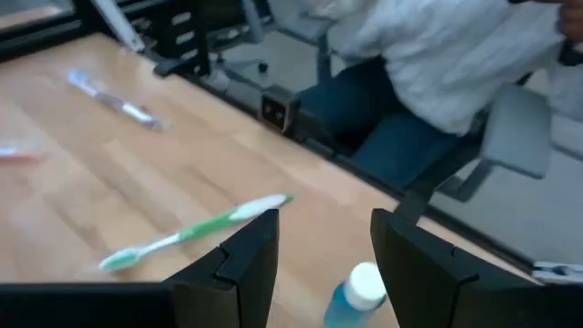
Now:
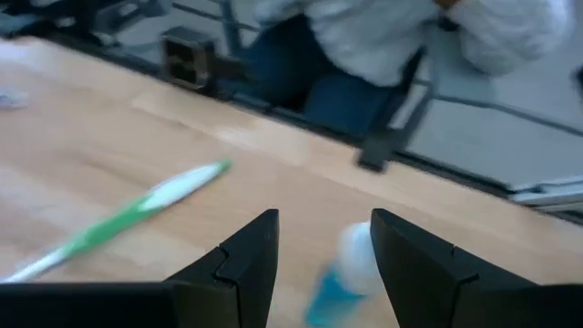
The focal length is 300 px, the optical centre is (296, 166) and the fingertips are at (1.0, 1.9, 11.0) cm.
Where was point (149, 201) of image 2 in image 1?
[235, 214]
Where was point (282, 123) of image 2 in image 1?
[340, 168]
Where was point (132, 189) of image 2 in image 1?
[226, 204]
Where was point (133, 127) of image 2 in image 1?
[232, 156]
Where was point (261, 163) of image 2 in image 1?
[317, 198]
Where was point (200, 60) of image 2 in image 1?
[289, 114]
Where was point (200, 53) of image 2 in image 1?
[288, 108]
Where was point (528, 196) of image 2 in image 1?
[550, 275]
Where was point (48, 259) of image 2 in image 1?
[170, 238]
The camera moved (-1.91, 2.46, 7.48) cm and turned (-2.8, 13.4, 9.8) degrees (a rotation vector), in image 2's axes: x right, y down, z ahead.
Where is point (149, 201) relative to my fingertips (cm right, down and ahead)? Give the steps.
Same point in image 1: (235, 214)
Lens distortion: small, but the shift is too small to rely on once the turn is undone
Depth by eye ≈ 20.1 cm
Right of the camera = (x - centre x) · depth / focal length = (149 - 296) · 20.1 / 300 = -9.8 cm
Down from the camera = (y - centre y) · depth / focal length = (201 - 166) · 20.1 / 300 = 2.3 cm
From the fingertips = (right, down, depth) - fingertips = (-9.8, 2.3, 20.1) - (1.0, 1.9, 11.0) = (-10.8, 0.4, 9.1) cm
If I closed now, would that point be between the fingertips? no
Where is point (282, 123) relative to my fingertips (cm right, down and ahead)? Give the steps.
Same point in image 1: (340, 168)
Lens distortion: small
Corrected for the turn = (340, 168) rotated by (2.8, -13.4, -9.8) degrees = (268, 152)
Parallax in y = 152 - 123 = 29 px
Pixels from centre = 152 - 166 = -14 px
Depth = (focal length · move down - pixels from centre · move ahead) / parallax = (300 · 2.46 - (-14) · 7.48) / 29 = (738 - (-104.72)) / 29 = 842.72 / 29 = 29.1 cm
Right of the camera = (x - centre x) · depth / focal length = (282 - 296) · 29.1 / 300 = -1.4 cm
Down from the camera = (y - centre y) · depth / focal length = (123 - 166) · 29.1 / 300 = -4.2 cm
From the fingertips = (right, down, depth) - fingertips = (-1.4, -4.2, 29.1) - (1.0, 1.9, 11.0) = (-2.4, -6.1, 18.1) cm
If I closed now, would that point be between the fingertips? no
